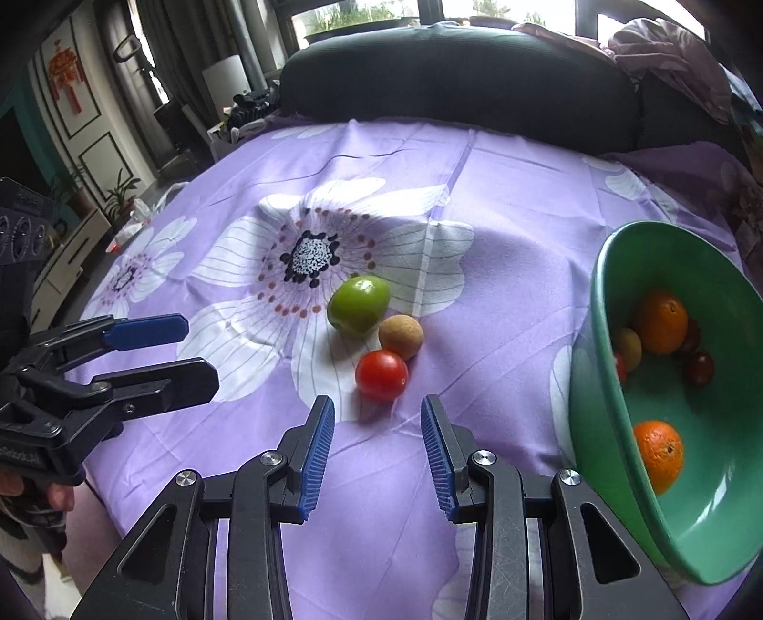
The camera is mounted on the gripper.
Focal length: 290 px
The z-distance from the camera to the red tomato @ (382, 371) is 14.8 cm.
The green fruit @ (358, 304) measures 3.3 cm across.
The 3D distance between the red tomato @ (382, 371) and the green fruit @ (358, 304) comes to 4.4 cm.
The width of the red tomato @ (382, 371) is 2.7 cm.
